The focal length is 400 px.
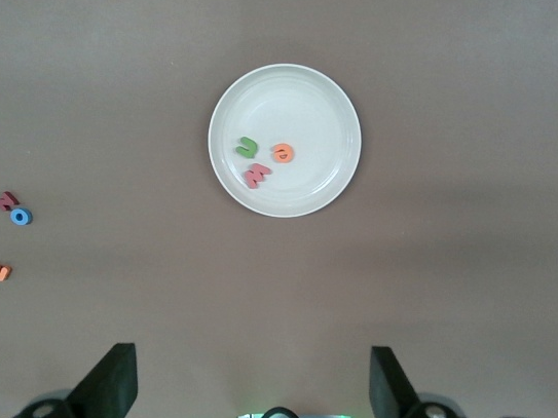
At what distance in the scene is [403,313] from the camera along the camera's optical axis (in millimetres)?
610

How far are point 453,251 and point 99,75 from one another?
550 mm

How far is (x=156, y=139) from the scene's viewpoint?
546 mm

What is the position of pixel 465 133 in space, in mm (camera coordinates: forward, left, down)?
(530, -250, -102)

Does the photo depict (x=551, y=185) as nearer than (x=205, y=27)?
No

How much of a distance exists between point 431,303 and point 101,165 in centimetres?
52.6

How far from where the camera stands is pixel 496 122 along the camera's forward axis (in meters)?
0.525

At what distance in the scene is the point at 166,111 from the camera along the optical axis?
1.755ft

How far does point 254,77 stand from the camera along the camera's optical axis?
500 millimetres

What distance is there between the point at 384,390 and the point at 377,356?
0.013 metres

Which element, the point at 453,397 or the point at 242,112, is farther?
the point at 453,397

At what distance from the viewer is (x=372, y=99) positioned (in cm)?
52.1

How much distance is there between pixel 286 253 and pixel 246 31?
307 mm

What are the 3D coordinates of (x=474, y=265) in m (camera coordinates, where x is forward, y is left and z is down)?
(0.583, -0.289, 0.084)

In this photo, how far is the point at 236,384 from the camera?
65.9 centimetres

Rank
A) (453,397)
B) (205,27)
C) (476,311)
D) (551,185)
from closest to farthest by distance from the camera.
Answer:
1. (205,27)
2. (551,185)
3. (476,311)
4. (453,397)

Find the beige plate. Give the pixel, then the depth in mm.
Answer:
(310, 106), 522 mm

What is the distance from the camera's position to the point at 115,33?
509mm
